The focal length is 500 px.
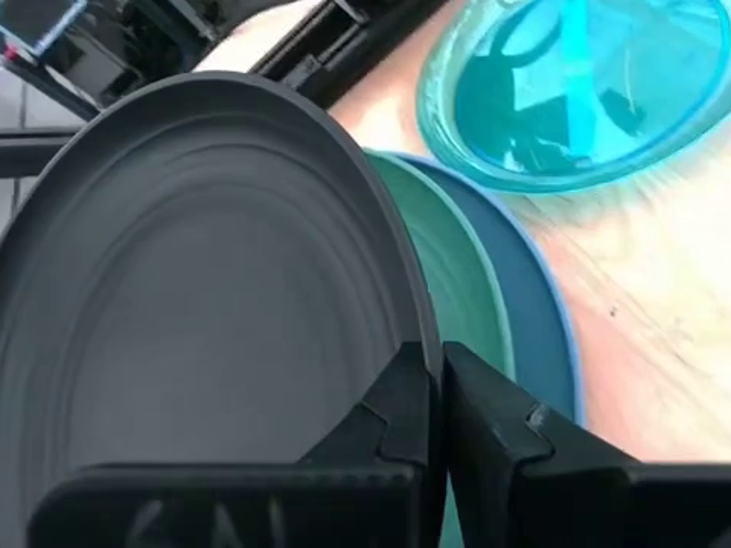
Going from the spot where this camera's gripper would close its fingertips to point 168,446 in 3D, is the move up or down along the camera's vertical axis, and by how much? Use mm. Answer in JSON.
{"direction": "down", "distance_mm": 32}

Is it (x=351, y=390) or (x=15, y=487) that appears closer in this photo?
(x=351, y=390)

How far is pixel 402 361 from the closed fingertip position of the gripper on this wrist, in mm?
17

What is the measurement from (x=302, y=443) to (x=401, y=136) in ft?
0.619

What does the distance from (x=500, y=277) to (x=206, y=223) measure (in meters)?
0.097

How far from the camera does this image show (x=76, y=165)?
0.171 meters

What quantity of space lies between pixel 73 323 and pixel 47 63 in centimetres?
206.3

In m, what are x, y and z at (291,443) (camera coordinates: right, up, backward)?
(-0.019, -0.044, -0.128)

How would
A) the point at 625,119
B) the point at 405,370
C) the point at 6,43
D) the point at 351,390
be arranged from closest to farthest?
the point at 405,370 < the point at 351,390 < the point at 625,119 < the point at 6,43

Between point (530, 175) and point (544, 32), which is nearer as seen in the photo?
point (530, 175)

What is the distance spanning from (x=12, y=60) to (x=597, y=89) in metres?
2.147

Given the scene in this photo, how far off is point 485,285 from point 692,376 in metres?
0.072

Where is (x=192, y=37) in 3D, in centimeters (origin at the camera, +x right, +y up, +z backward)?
(-68.9, 94.7, -196.8)

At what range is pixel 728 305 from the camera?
6.14 inches

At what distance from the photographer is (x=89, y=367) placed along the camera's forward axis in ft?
0.545

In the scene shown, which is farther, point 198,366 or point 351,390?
point 198,366

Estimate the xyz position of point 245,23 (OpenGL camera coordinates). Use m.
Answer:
(-0.096, 0.203, -0.397)

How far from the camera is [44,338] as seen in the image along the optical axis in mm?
176

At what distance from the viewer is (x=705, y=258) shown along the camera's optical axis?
165 mm

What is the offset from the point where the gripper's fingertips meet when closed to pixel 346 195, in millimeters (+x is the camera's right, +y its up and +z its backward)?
(-19, 38, -14)

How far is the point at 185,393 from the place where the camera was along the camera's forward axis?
0.147 metres

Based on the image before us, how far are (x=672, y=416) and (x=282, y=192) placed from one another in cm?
14.0

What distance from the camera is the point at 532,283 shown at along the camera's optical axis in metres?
0.170

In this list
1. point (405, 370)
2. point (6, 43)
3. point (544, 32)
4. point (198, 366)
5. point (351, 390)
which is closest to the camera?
point (405, 370)

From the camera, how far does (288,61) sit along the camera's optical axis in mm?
318

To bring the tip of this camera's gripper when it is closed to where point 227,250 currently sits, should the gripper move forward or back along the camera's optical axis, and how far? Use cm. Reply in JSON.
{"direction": "forward", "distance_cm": 4.0}

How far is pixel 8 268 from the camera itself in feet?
0.592
